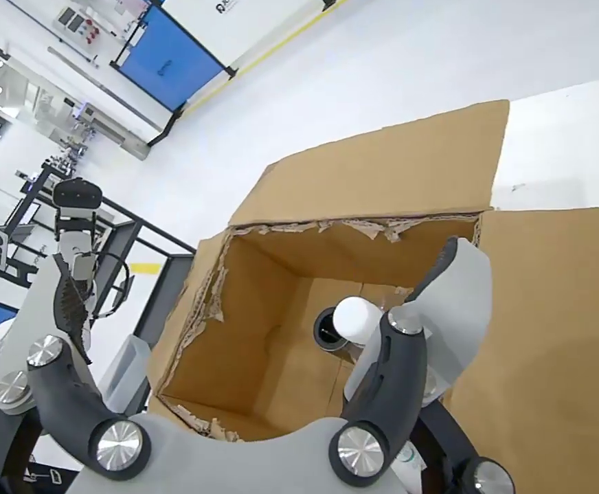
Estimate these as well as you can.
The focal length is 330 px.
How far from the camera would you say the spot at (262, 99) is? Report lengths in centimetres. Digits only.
276
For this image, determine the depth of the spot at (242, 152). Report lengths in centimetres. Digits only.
253
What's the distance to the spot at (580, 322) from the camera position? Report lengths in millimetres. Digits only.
180
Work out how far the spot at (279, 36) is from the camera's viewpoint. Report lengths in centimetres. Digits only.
310
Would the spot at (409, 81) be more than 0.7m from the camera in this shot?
Yep.
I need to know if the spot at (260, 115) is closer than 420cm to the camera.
Yep.
